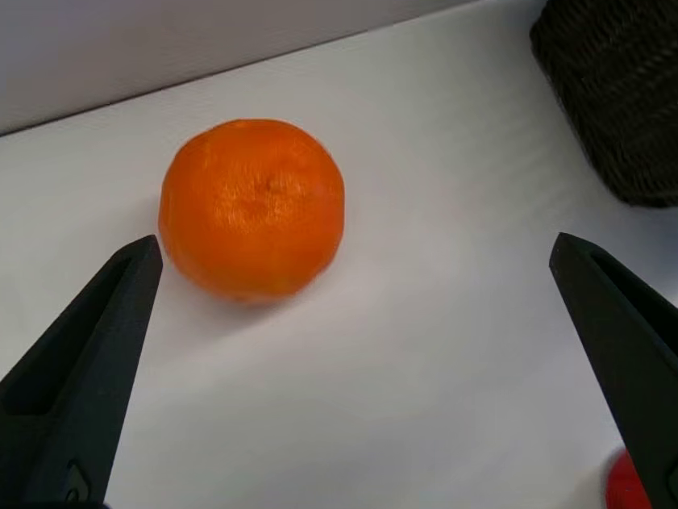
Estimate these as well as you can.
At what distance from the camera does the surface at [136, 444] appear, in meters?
0.215m.

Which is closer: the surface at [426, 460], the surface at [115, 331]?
The surface at [115, 331].

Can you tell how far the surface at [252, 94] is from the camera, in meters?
0.277m.

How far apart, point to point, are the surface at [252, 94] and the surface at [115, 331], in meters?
0.210m.

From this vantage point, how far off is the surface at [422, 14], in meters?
0.323m.

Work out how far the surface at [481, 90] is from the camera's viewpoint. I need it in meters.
0.319m.

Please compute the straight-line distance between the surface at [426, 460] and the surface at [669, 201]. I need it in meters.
0.195m.

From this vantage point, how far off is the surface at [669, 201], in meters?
0.291m.

